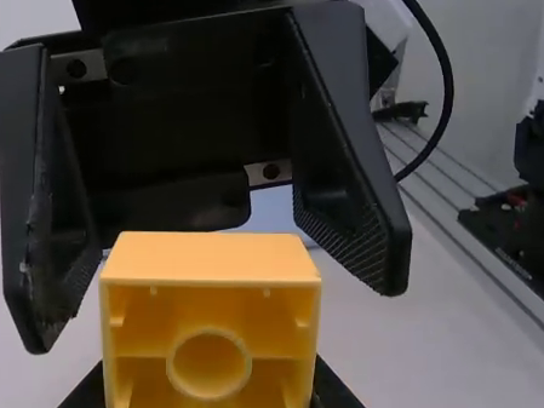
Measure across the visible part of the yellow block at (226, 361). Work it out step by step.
Real size ≈ 3.3 cm
Opposite edges: (103, 361), (315, 361)
Size in the image = 315 - 103 = 212 px
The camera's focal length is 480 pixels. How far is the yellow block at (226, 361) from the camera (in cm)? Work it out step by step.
Depth = focal length · real size / size in the image = 480 · 3.3 / 212 = 7.5 cm
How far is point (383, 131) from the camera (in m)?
0.85
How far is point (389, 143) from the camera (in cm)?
79.5
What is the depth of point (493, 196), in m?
0.58
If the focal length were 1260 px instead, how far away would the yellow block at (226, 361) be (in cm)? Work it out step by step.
Depth = focal length · real size / size in the image = 1260 · 3.3 / 212 = 19.6 cm
